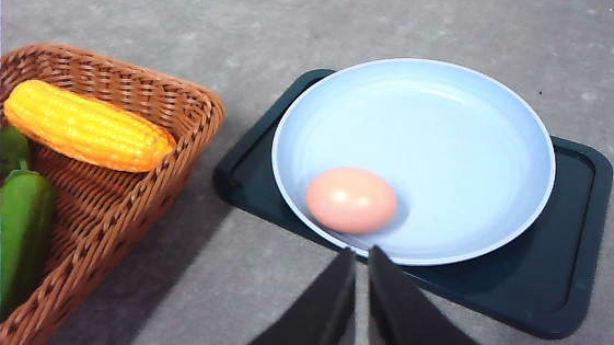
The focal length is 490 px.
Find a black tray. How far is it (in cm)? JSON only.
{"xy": [531, 285], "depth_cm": 30.6}
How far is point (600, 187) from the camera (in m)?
0.356
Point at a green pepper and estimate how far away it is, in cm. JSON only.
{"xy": [27, 195], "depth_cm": 30.8}
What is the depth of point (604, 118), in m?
0.418
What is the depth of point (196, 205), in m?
0.357
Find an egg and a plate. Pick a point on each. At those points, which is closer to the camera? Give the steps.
Egg: at (348, 198), depth ≈ 30.3 cm
Plate: at (463, 151), depth ≈ 37.6 cm
Comparison: 30.3 < 37.6
Answer: egg
